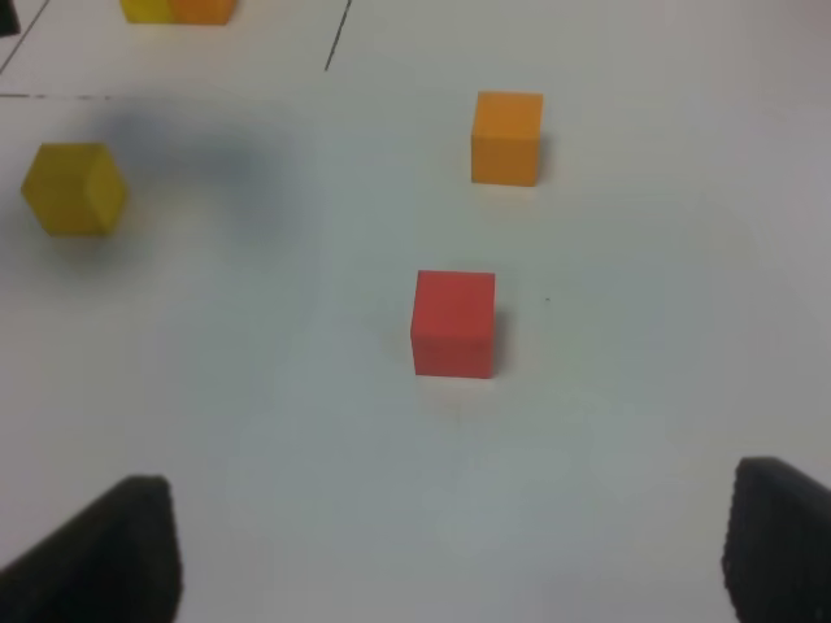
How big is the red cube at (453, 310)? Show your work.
Real span: about 5.5 cm
Opposite edges: (450, 377), (456, 272)
Span in pixels = sqrt((456 - 450)^2 + (377 - 272)^2) = 105 px
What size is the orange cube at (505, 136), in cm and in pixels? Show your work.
Real span: about 5.6 cm
Opposite edges: (503, 184), (508, 92)
Span in pixels = sqrt((508 - 503)^2 + (184 - 92)^2) = 92 px
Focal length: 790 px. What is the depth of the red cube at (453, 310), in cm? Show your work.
Depth = focal length * real span / span in pixels = 790 * 5.5 / 105 = 41.4 cm
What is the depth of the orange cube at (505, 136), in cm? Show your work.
Depth = focal length * real span / span in pixels = 790 * 5.6 / 92 = 48.1 cm
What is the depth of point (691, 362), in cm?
41.6
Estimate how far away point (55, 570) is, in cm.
8.9
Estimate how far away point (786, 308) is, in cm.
43.6
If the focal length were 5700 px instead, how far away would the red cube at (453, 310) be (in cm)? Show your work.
Depth = focal length * real span / span in pixels = 5700 * 5.5 / 105 = 298.6 cm
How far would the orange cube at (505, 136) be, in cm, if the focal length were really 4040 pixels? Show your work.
Depth = focal length * real span / span in pixels = 4040 * 5.6 / 92 = 245.9 cm
